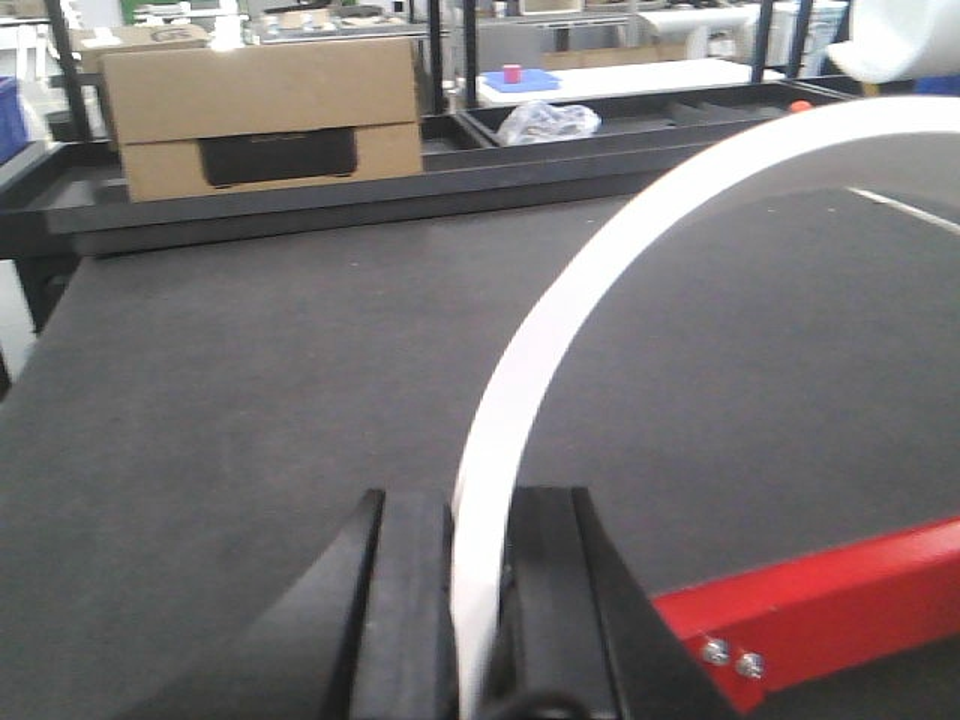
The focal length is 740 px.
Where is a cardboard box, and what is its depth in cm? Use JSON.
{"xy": [302, 113], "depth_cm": 114.9}
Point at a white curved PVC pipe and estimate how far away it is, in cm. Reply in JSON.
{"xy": [885, 143], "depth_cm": 20.8}
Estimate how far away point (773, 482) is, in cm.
61.8
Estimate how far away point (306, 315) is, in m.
0.958
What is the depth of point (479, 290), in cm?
100.9
